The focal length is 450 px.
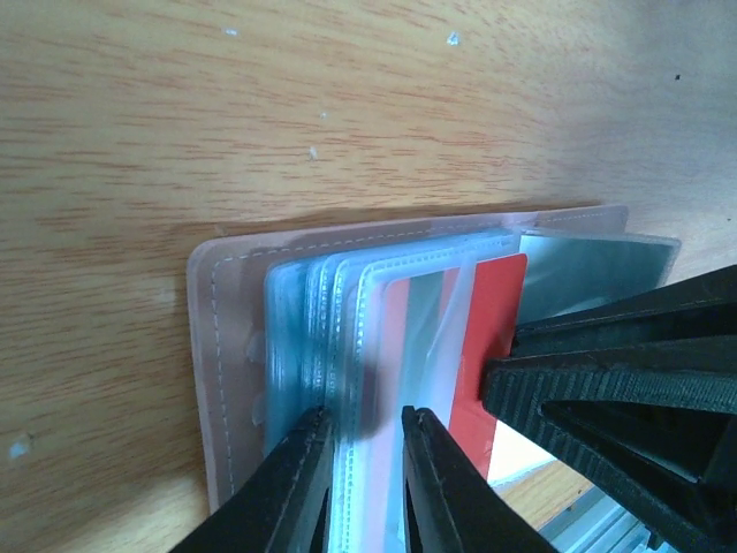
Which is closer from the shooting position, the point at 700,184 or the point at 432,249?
the point at 432,249

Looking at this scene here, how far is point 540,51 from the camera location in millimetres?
121

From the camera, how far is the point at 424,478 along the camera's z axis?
7.0 cm

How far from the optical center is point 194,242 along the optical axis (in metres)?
0.08

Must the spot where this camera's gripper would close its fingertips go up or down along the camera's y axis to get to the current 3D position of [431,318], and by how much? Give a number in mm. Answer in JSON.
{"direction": "up", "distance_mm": 24}

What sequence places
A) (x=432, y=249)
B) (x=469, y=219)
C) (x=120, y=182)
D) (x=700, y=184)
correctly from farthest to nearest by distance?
(x=700, y=184)
(x=469, y=219)
(x=432, y=249)
(x=120, y=182)

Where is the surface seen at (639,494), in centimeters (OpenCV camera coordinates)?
(6.7, 5.4, 10.9)

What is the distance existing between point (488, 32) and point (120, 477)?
0.408 ft

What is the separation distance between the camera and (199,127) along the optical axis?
2.93 inches

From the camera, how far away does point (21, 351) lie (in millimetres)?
68

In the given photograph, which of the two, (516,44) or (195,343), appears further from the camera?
(516,44)

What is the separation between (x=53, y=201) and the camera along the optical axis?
6.5cm

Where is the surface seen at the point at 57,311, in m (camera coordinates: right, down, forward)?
(-0.048, 0.006, 0.069)

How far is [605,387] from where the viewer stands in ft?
0.35

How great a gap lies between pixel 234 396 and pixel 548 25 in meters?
0.12

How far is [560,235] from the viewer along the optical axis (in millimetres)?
131

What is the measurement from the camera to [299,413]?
0.302 feet

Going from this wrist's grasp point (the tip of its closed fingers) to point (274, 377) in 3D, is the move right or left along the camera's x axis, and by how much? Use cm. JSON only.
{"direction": "left", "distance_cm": 1.8}

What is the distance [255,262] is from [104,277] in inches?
0.99

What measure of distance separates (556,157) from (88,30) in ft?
0.41

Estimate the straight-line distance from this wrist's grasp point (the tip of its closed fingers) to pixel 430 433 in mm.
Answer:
20

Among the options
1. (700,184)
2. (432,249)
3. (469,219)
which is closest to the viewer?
(432,249)

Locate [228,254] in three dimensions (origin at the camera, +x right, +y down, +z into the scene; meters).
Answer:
(-0.025, -0.004, 0.082)

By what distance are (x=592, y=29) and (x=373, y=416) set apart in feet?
0.42

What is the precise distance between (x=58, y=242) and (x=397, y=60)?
0.07 metres

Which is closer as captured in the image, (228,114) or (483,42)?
(228,114)

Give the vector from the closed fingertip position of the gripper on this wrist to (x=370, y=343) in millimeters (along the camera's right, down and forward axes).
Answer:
(0, -20, -5)
